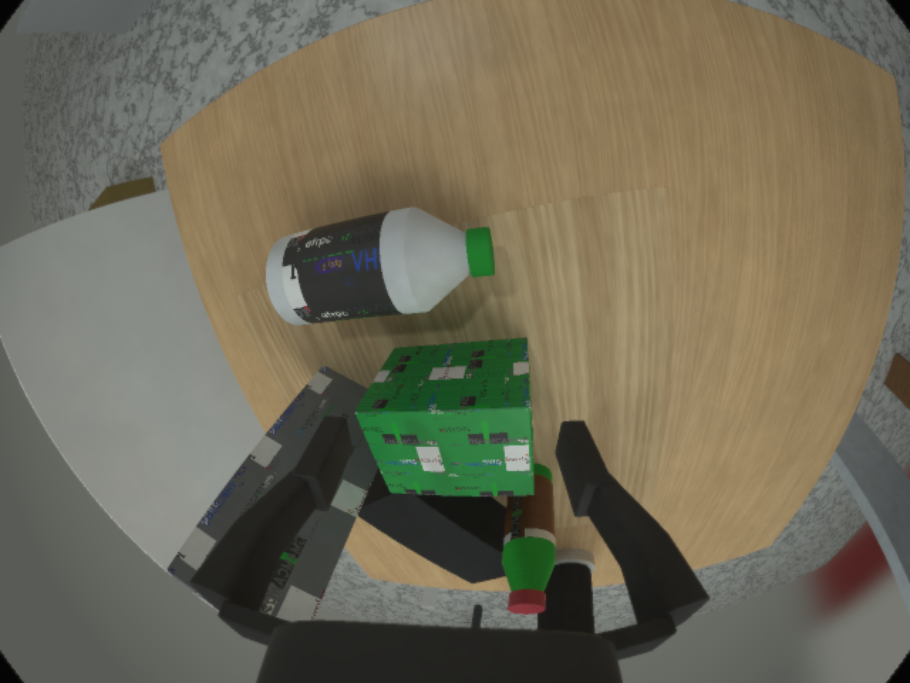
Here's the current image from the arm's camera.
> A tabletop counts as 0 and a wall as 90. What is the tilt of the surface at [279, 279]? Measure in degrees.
16 degrees
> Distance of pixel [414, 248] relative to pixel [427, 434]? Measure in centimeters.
11.2 cm
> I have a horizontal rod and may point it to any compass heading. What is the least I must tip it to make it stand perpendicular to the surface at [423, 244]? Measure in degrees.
44 degrees
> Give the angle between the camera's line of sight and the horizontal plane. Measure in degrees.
61 degrees
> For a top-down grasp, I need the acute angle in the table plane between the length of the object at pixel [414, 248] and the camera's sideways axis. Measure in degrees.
9 degrees
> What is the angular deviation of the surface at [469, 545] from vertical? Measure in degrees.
90 degrees
